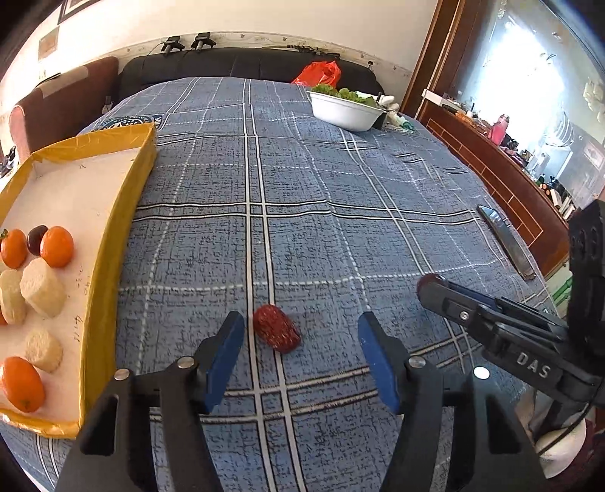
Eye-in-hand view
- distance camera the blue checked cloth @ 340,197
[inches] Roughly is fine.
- 9 in.
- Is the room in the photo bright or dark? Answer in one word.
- Bright
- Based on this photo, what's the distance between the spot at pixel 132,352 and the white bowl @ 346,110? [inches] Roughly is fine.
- 16 in.
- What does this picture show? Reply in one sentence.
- A gripper with two dark fingers is over a table covered in a blue plaid cloth, with a wrinkled reddish-brown item on it, a yellow-edged tray of food pieces to the left and a white bowl of greens further back.
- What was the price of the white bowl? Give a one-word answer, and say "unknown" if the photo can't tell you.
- Unknown
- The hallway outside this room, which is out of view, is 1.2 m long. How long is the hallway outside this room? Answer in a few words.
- 1.2 m long
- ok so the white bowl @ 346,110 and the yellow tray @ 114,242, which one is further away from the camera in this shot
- The white bowl.
